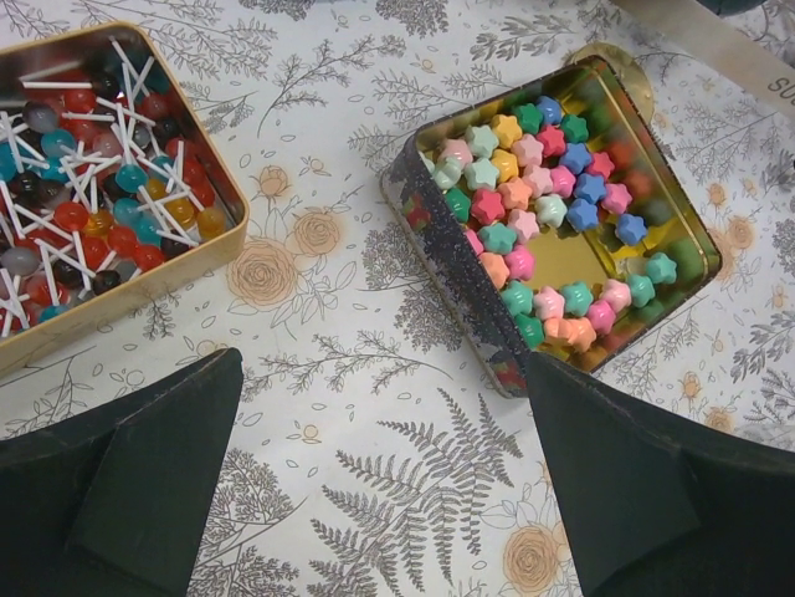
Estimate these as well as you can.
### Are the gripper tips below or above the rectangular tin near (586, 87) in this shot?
below

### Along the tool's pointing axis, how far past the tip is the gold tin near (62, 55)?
15.5 centimetres

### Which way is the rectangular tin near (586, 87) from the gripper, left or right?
right

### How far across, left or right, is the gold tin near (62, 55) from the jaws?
15.5 centimetres to the left

